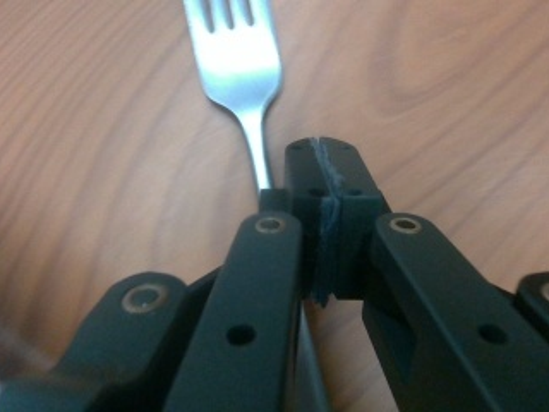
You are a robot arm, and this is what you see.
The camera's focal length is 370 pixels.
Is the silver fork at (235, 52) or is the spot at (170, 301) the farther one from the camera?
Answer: the silver fork at (235, 52)
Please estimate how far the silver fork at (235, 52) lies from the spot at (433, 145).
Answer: 0.065 m
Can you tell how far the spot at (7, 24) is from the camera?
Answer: 0.108 m
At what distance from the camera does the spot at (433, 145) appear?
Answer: 0.112 m
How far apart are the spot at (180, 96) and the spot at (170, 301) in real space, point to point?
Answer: 0.067 m
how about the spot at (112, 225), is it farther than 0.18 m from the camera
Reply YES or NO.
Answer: NO
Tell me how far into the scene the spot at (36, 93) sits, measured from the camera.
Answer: 0.108 m
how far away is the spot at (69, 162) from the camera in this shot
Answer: 0.108 m
